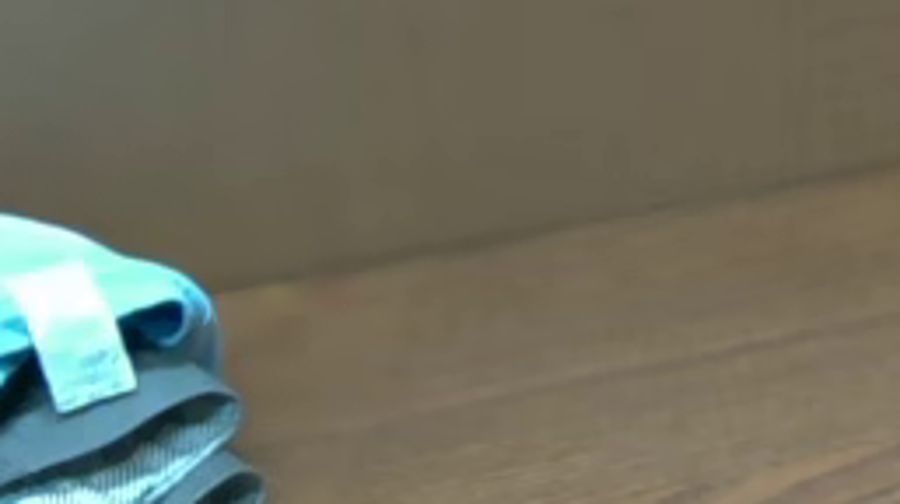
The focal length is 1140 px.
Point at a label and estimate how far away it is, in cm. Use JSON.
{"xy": [54, 292], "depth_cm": 36.8}
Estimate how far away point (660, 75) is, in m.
0.582
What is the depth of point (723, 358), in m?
0.478
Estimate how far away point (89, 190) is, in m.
0.562
